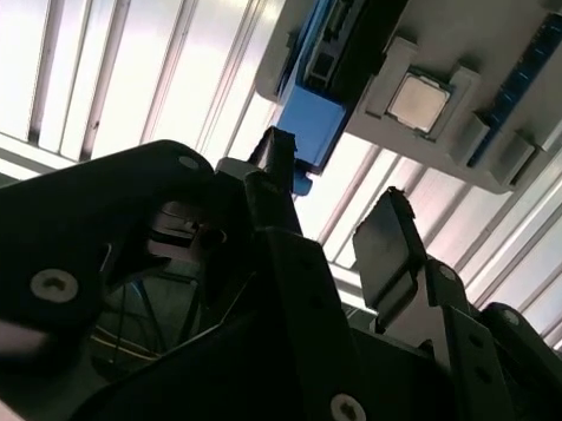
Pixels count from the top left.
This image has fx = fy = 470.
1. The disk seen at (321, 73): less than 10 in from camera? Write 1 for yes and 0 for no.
1
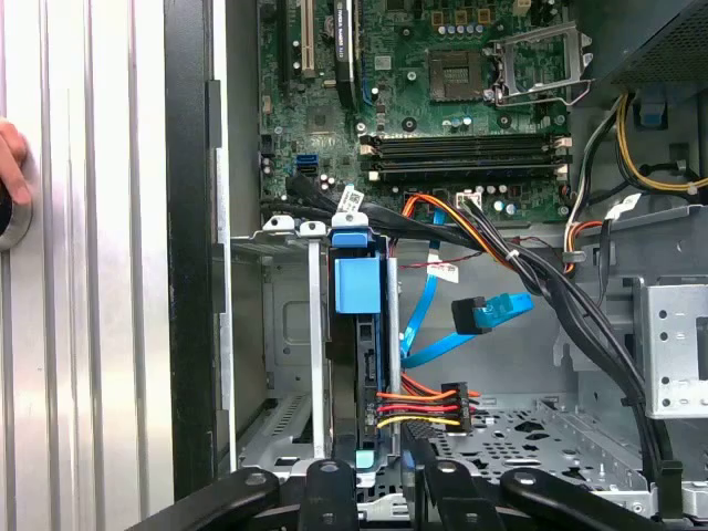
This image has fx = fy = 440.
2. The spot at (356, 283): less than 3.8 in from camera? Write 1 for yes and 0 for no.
0
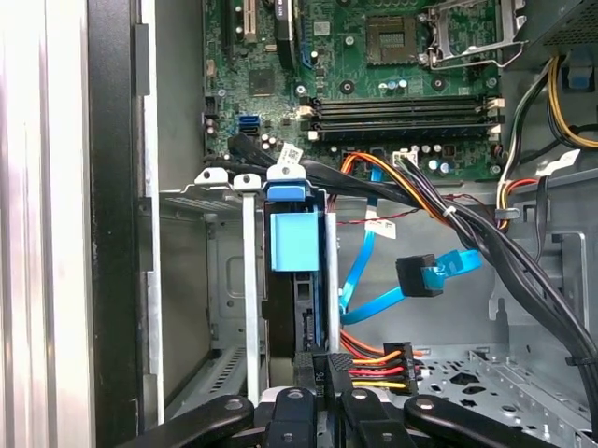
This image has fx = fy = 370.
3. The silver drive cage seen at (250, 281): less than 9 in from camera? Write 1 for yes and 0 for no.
1
